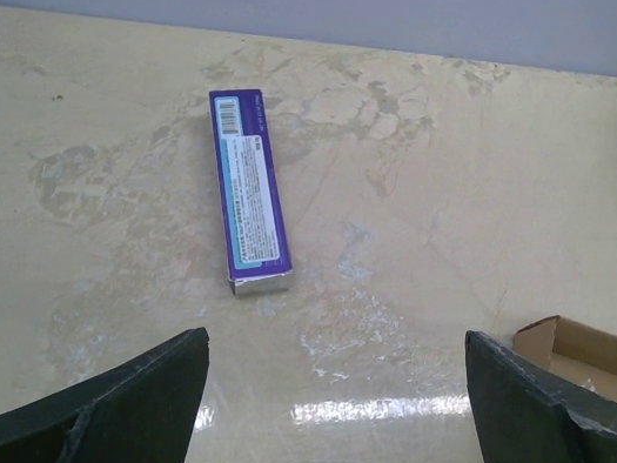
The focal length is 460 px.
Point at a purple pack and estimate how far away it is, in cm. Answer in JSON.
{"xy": [260, 266], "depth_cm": 35.8}
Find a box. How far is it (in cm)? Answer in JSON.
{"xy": [604, 363], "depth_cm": 41.0}
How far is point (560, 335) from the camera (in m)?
0.397
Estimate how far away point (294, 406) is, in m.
0.359
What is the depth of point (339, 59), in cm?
51.6
